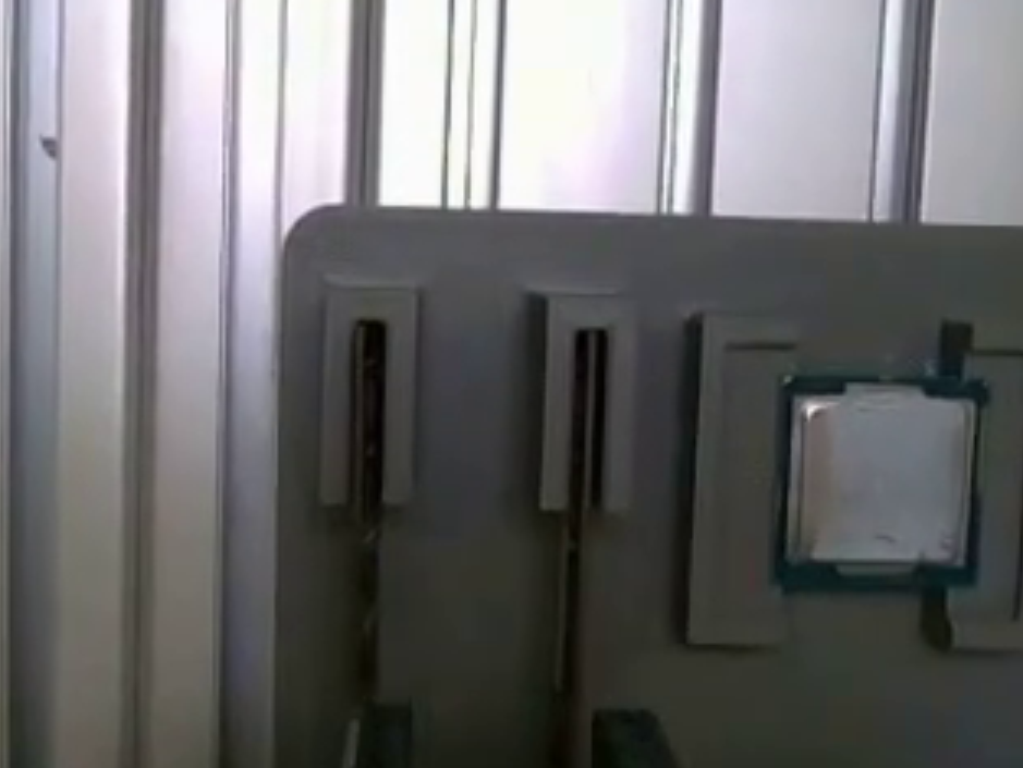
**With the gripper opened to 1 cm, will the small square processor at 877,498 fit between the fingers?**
No

